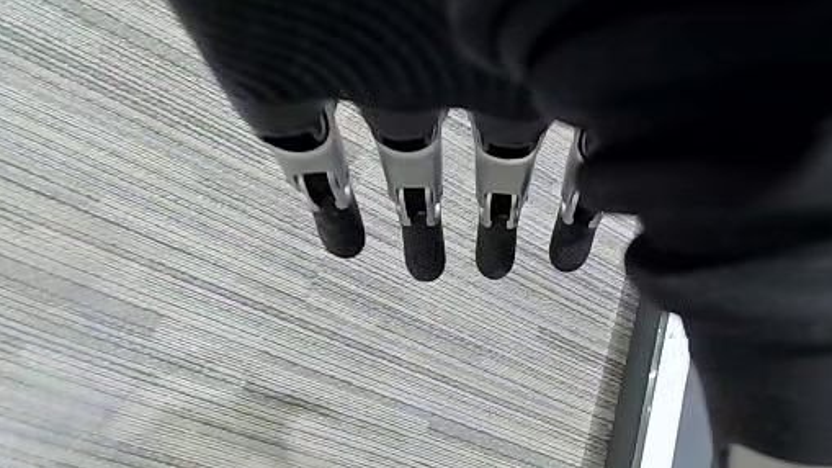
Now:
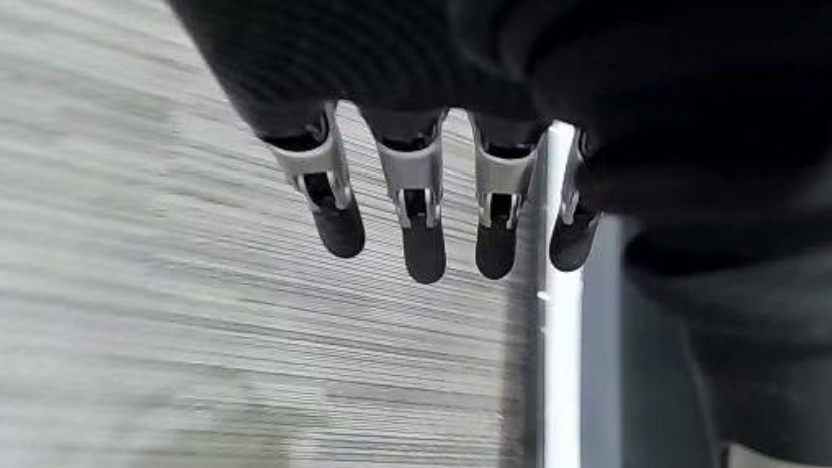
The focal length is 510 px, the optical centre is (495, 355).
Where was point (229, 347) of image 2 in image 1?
[363, 367]
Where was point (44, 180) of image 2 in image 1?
[254, 191]
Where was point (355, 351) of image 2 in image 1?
[465, 394]
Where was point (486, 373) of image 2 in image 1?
[574, 443]
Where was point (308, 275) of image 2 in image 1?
[441, 318]
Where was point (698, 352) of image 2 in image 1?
on the gripper
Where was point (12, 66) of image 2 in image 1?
hidden
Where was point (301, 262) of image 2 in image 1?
[439, 305]
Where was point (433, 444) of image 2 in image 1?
out of view
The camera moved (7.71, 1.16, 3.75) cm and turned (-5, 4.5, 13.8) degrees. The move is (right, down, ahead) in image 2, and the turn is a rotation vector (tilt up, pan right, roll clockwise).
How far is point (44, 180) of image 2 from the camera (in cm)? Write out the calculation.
Match in image 1: (254, 191)
Lens distortion: small
Without the rotation = (254, 191) rotated by (5, -4.5, -13.8) degrees = (155, 205)
Disparity in x = 155 - 44 = 111 px
Pixels from centre = 155 - 495 = -340 px
Depth = (focal length · move right - pixels from centre · move ahead) / disparity = (510 · 7.71 - (-340) · 3.75) / 111 = (3932.1 - (-1275)) / 111 = 5207.1 / 111 = 46.9 cm
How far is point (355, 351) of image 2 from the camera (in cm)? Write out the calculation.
Match in image 1: (465, 394)
Lens distortion: small
Without the rotation = (465, 394) rotated by (5, -4.5, -13.8) degrees = (430, 361)
Disparity in x = 430 - 355 = 75 px
Pixels from centre = 430 - 495 = -65 px
Depth = (focal length · move right - pixels from centre · move ahead) / disparity = (510 · 7.71 - (-65) · 3.75) / 75 = (3932.1 - (-243.75)) / 75 = 4175.85 / 75 = 55.7 cm
